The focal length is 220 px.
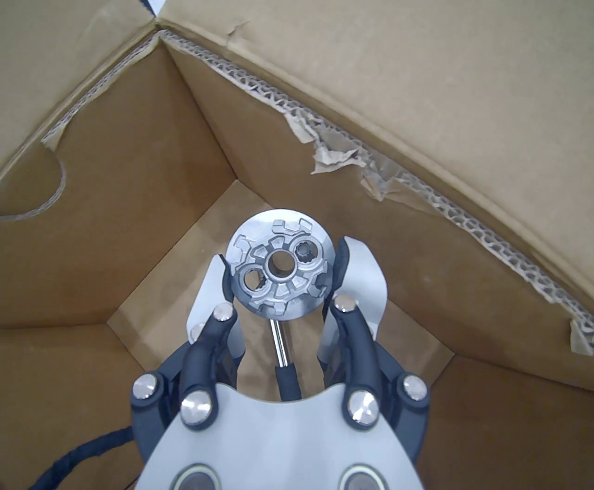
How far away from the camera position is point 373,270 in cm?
9.5

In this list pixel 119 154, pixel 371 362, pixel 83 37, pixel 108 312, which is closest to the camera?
pixel 371 362

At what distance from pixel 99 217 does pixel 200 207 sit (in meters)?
0.09

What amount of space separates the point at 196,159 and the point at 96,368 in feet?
0.69

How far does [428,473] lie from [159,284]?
27.8cm

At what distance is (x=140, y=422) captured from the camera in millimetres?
61

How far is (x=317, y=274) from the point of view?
113mm

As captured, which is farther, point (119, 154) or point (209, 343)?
point (119, 154)

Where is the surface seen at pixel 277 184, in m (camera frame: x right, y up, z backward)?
(-0.009, 0.051, -0.178)

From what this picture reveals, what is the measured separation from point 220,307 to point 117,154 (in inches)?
5.01

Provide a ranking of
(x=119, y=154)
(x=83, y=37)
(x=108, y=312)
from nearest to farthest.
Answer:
(x=83, y=37) → (x=119, y=154) → (x=108, y=312)

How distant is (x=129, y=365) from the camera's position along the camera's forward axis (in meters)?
0.22

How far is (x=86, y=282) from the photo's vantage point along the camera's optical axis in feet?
0.59

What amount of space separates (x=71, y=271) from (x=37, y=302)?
31mm

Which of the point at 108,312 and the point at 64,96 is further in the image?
the point at 108,312

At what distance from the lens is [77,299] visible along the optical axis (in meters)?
0.18

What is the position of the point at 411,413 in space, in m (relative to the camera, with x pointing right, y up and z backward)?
(0.035, -0.046, -0.061)

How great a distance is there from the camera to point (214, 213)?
244 mm

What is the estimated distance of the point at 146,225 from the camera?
0.19 m

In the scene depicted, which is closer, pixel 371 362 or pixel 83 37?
pixel 371 362

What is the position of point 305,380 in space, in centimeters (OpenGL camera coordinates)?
(1.6, -12.0, -20.7)

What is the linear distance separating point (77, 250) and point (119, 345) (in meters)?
0.12

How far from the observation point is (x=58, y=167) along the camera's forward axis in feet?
0.38
